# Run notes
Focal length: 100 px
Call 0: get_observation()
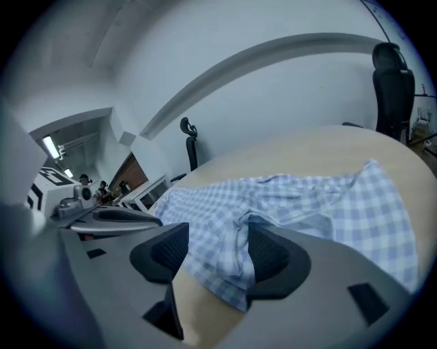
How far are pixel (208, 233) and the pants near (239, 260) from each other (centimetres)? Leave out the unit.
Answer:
8.0
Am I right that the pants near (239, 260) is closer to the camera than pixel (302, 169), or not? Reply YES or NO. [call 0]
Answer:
YES
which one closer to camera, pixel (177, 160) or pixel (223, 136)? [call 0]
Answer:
pixel (223, 136)
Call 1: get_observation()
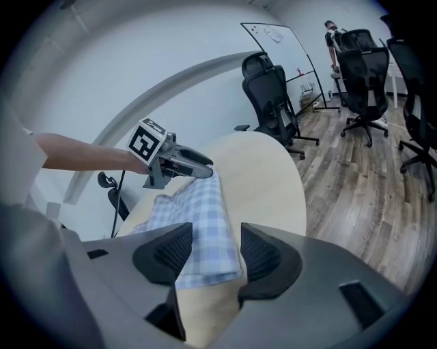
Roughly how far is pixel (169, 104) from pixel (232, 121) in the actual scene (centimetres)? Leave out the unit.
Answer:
77.8
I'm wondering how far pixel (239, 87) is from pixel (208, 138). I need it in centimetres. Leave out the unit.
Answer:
86.4
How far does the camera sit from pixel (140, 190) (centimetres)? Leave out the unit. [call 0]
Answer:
115.5
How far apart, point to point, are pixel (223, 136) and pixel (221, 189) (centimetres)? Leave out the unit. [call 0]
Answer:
91.8
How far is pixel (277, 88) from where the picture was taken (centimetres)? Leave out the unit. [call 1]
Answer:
66.5
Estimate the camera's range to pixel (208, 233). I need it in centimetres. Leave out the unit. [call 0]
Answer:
17.6
